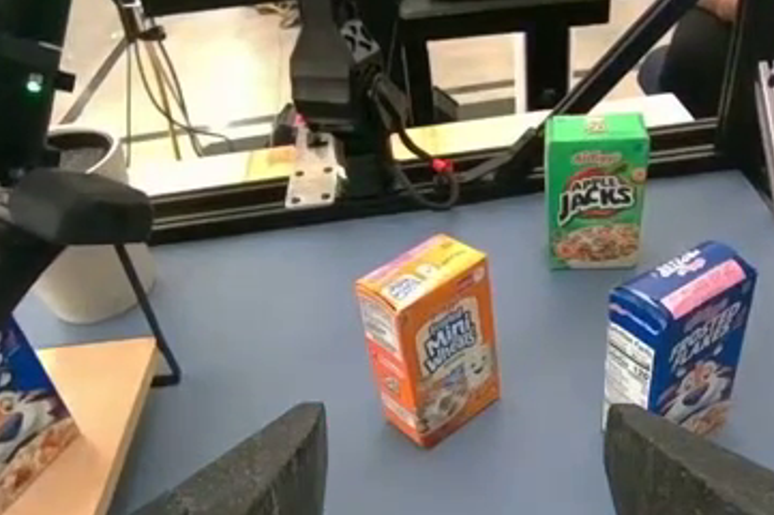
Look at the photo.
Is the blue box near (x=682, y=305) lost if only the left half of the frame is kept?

yes

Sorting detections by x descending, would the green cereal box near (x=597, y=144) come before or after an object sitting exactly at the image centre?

before

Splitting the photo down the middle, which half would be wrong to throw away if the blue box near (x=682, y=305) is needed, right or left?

right

